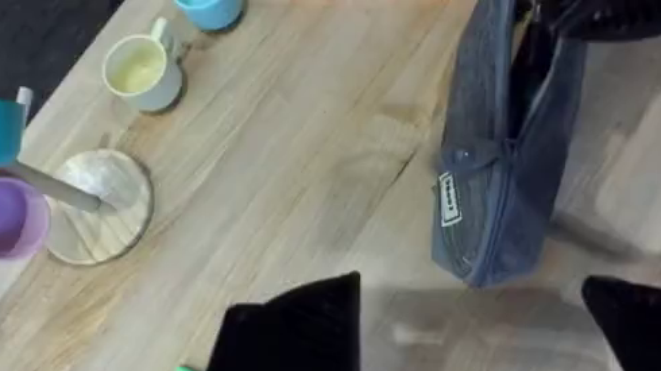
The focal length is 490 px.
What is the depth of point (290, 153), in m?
0.41
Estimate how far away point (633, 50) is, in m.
0.39
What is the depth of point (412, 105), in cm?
40.1
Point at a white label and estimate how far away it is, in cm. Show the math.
Position in the image: (451, 211)
Edges: (447, 173), (452, 224)
Span in the image = sqrt((452 - 447)**2 + (224 - 173)**2) = 51 px
Physical span ~ 3.6 cm
Depth = focal length * physical span / span in the image = 490 * 3.6 / 51 = 34.6 cm
